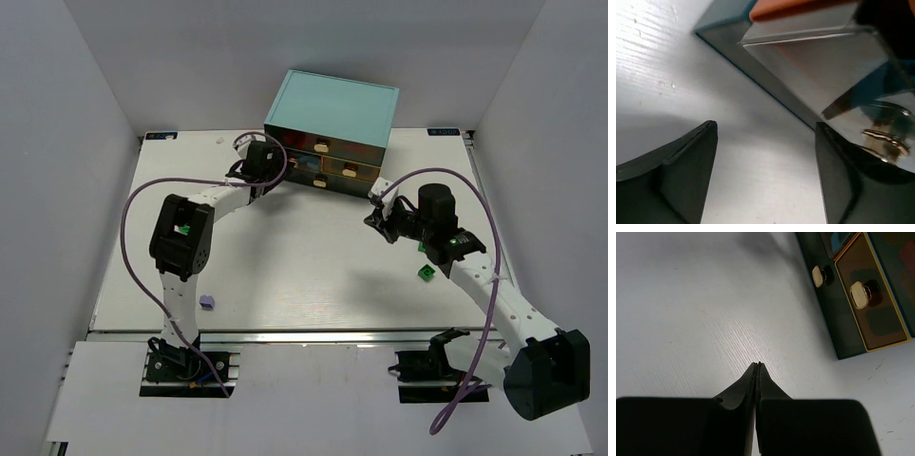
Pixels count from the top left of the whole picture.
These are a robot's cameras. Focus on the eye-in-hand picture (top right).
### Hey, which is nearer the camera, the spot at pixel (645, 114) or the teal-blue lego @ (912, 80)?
teal-blue lego @ (912, 80)

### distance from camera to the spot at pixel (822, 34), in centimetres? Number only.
7.6

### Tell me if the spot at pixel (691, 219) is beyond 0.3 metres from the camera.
nope

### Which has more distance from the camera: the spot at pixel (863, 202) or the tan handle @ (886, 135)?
tan handle @ (886, 135)

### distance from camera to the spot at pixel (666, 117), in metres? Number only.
0.183

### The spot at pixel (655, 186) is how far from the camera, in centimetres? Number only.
7.8

